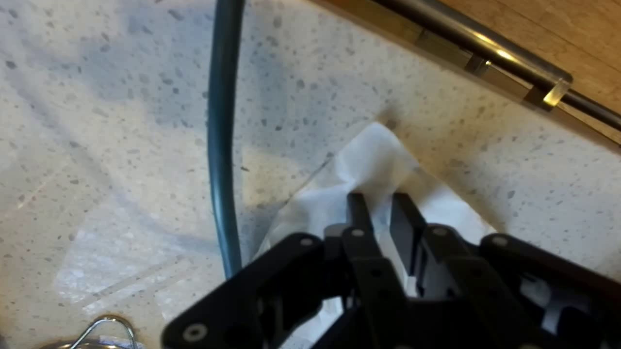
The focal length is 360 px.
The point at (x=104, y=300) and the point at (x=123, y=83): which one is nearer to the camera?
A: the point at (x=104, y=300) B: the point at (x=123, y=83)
B: the point at (x=123, y=83)
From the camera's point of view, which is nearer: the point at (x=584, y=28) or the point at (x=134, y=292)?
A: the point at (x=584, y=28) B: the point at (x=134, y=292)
B: the point at (x=134, y=292)
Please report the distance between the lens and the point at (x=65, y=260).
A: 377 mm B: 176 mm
B: 176 mm
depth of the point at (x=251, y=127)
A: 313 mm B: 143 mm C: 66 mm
B: 143 mm
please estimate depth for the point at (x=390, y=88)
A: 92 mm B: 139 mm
B: 139 mm
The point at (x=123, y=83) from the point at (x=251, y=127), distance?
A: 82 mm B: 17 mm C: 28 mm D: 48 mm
D: 48 mm
